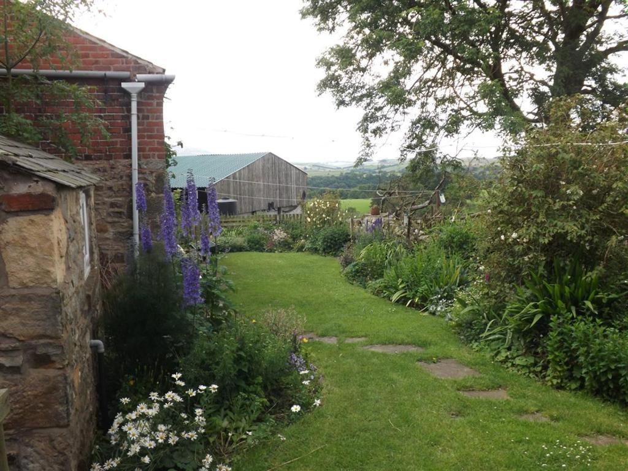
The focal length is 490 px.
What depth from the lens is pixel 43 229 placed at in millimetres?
2648

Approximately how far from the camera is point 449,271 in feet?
26.2

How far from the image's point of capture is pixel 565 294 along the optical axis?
5.12 metres

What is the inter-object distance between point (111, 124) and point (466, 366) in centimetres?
532

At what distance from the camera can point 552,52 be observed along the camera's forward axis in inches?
471

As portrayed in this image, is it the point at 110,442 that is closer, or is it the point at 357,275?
the point at 110,442

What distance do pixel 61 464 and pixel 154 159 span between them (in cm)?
451

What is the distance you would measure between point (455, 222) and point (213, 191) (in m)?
6.16

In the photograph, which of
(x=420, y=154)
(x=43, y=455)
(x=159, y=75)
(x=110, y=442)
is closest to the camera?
(x=43, y=455)

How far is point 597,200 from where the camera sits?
5.28m

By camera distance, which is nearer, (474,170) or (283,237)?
(474,170)

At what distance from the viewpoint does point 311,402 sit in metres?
4.46

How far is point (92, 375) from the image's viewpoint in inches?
146

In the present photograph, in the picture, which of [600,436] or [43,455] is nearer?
[43,455]

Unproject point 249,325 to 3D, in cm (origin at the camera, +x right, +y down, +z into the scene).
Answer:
(-66, 92, 496)

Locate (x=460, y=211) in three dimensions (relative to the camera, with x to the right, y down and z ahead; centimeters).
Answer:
(314, -51, 1045)

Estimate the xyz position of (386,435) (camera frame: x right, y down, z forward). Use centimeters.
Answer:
(59, 162, 394)

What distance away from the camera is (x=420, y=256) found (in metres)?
8.80

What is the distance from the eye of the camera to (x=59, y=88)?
5.61m

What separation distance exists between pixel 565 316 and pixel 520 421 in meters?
1.40

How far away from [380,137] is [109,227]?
9527 mm

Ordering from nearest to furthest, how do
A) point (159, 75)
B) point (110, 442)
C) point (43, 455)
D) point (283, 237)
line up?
point (43, 455) < point (110, 442) < point (159, 75) < point (283, 237)

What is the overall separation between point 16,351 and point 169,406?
119cm
